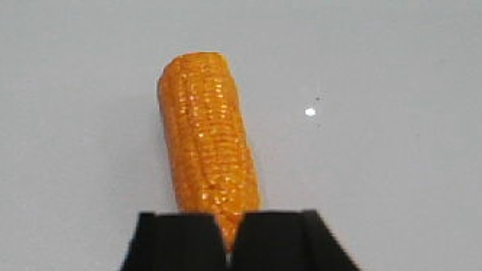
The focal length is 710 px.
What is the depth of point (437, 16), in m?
0.510
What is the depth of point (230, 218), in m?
0.306
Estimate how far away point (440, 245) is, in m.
0.327
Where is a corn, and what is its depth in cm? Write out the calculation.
Location: (214, 180)
Edges: (170, 158), (247, 144)
Apparent size = sqrt((247 - 170)**2 + (158 - 144)**2) = 78 px
True size ~ 3.7 cm
Distance from the camera = focal length * true size / apparent size = 710 * 3.7 / 78 = 33.7 cm
